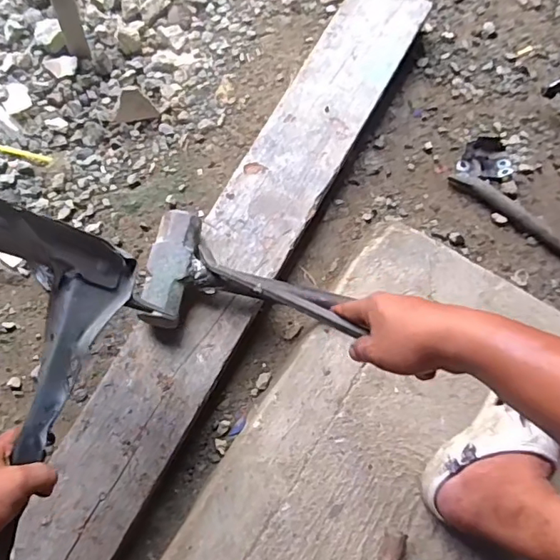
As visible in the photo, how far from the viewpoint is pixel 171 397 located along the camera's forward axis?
744 millimetres

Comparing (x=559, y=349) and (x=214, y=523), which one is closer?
(x=559, y=349)

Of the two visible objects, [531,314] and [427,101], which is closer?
[531,314]

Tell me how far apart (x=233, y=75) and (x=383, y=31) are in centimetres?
28.5

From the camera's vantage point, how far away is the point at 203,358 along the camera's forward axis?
0.760 m

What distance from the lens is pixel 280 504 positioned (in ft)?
2.289

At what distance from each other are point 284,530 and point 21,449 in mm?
385

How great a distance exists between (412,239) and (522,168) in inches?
11.99

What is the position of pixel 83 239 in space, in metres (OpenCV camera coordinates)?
(-0.202, -0.041, 0.503)

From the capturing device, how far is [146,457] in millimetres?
710

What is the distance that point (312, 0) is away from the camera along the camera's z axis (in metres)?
1.115

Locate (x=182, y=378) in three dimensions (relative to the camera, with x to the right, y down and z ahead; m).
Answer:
(-0.150, 0.150, 0.752)

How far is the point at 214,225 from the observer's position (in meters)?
0.834

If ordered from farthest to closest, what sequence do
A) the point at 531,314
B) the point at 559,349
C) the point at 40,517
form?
the point at 531,314
the point at 40,517
the point at 559,349

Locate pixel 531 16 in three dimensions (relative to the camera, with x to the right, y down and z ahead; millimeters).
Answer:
(496, -532, 1173)

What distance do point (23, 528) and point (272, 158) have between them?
698 millimetres

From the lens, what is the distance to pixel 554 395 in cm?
36.7

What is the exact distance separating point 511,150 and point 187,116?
1.977 ft

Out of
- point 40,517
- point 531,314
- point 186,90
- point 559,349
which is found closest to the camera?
point 559,349

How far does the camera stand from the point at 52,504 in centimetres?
67.1

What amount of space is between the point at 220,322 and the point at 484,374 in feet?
1.407

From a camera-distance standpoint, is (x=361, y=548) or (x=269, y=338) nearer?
(x=361, y=548)

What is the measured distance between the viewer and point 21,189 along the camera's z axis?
2.922 ft
